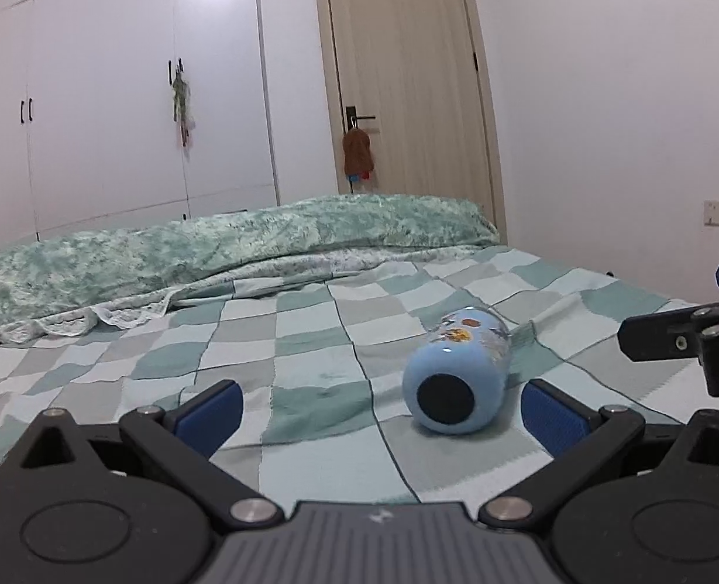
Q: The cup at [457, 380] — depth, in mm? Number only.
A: 306
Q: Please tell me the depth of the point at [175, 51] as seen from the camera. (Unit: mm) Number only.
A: 1737
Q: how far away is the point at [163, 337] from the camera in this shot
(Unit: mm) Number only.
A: 640
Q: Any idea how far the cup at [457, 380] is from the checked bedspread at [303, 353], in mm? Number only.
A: 260
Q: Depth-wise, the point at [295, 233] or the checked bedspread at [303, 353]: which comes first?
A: checked bedspread at [303, 353]
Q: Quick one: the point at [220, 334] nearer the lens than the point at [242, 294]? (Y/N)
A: Y
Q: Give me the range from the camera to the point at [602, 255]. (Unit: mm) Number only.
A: 1685
